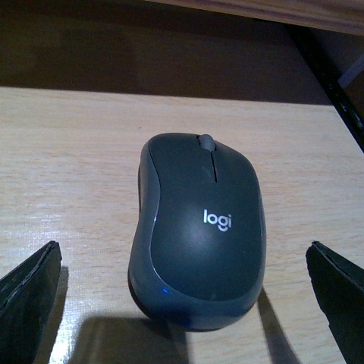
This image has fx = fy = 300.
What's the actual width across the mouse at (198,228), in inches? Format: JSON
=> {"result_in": 2.0}
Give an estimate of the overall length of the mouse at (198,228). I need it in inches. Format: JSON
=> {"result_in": 3.4}
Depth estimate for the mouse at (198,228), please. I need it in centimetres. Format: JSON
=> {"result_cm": 10.9}
